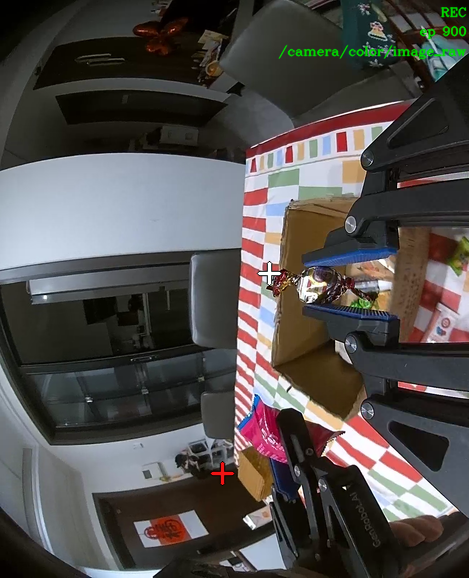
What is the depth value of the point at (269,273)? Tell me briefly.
The depth of the point at (269,273) is 55.0cm.

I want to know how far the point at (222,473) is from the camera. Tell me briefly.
The depth of the point at (222,473) is 169.0cm.

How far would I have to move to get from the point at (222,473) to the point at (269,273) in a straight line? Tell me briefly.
As the crow flies, the point at (222,473) to the point at (269,273) is 231.4cm.

